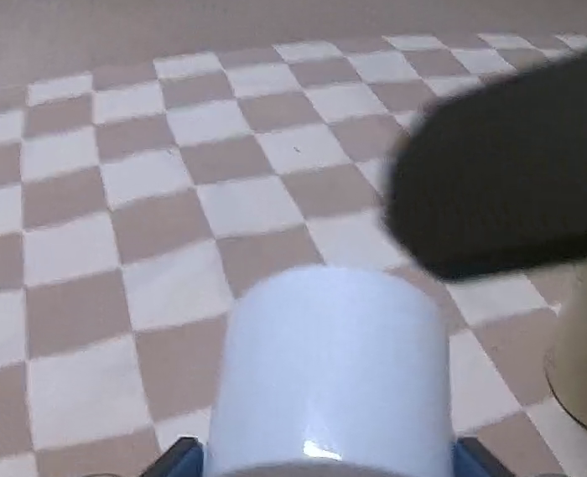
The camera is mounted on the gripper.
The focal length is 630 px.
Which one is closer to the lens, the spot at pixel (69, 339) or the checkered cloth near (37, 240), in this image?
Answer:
the spot at pixel (69, 339)
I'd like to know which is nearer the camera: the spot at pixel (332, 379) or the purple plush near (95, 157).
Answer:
I'd need a view that shows the purple plush, and this one doesn't.
